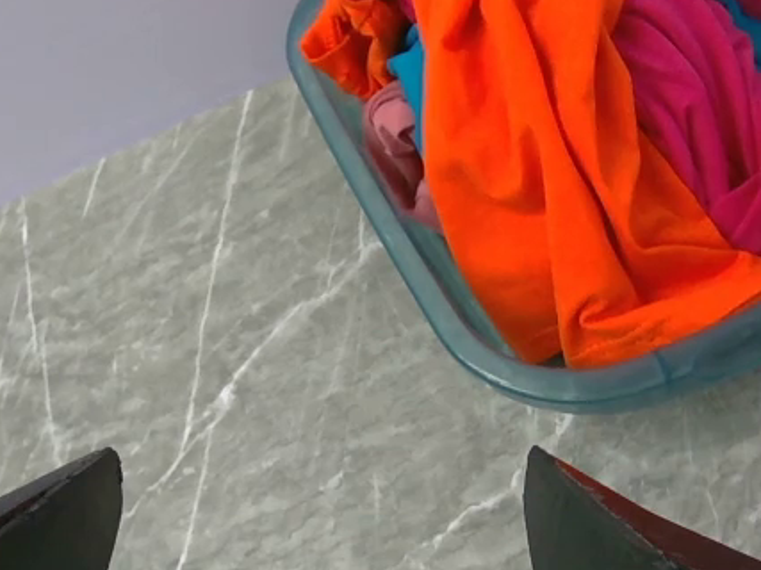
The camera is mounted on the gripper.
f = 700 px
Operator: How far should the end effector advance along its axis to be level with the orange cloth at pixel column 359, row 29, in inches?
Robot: Around 13.0 inches forward.
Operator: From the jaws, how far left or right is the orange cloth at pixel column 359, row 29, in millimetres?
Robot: About 11 millimetres to the right.
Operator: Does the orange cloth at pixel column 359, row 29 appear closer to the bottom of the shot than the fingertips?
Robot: No.
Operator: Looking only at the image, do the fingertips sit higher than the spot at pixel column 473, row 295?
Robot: No.
